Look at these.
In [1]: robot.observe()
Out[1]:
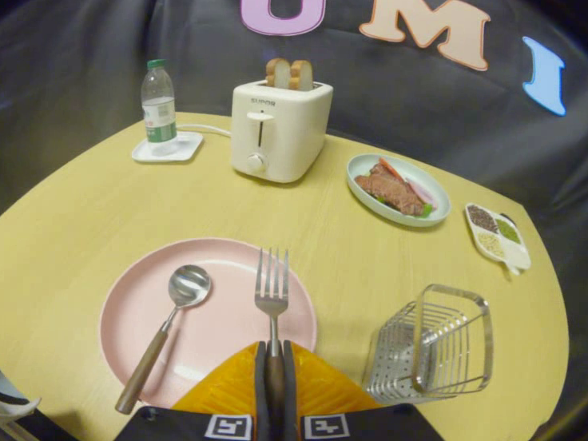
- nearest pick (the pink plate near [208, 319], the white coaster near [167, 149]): The pink plate
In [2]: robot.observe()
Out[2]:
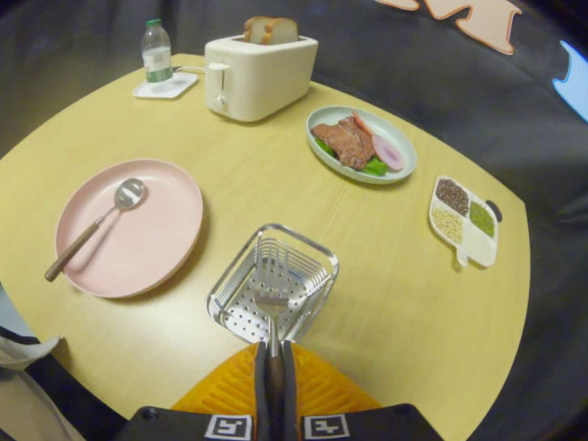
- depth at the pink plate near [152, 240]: 295 mm
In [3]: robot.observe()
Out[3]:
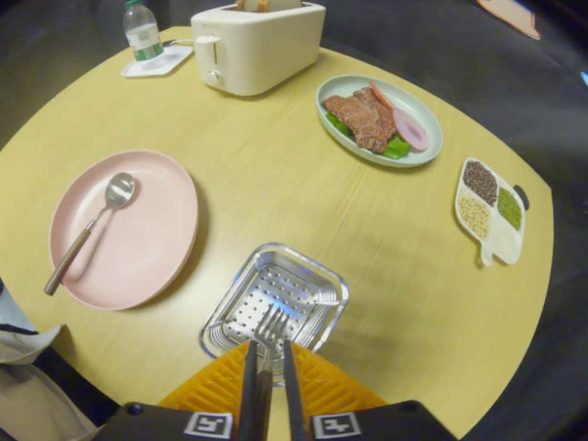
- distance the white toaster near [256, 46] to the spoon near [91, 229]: 341 mm
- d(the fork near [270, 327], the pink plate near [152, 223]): 193 mm
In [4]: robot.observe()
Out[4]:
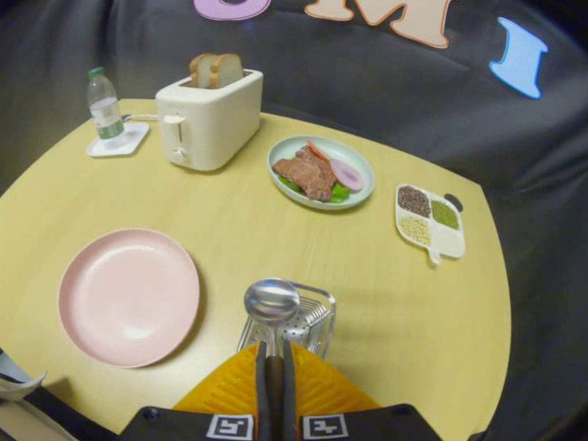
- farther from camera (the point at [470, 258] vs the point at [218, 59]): The point at [470, 258]
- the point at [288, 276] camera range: 357 mm
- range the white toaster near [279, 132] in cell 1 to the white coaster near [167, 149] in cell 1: 264 mm
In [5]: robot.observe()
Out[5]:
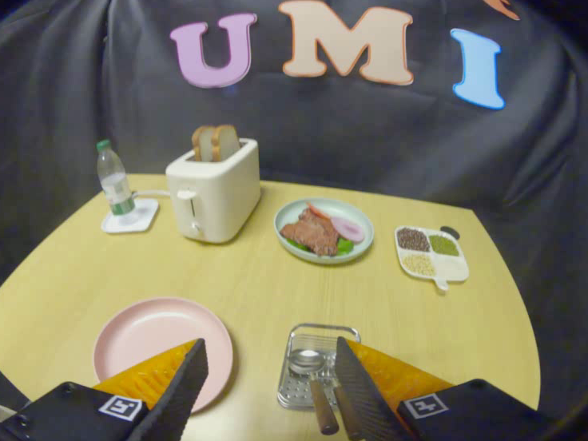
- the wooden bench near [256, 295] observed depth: 410 mm
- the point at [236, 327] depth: 353 mm
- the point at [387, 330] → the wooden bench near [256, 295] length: 224 mm
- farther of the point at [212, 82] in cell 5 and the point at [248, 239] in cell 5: The point at [212, 82] in cell 5
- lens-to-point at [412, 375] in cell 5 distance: 86 mm
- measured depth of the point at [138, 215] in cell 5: 582 mm
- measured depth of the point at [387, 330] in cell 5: 354 mm
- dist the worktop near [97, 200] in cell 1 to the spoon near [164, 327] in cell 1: 312 mm
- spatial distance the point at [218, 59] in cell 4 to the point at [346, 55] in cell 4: 350 mm
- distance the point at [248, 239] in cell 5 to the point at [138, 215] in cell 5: 309 mm
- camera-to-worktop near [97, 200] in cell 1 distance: 359 mm
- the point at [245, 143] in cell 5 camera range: 590 mm
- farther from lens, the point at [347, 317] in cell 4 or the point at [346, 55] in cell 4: The point at [346, 55] in cell 4
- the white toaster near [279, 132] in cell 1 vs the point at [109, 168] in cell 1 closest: The white toaster near [279, 132] in cell 1
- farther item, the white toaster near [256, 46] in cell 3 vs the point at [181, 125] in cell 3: The point at [181, 125] in cell 3
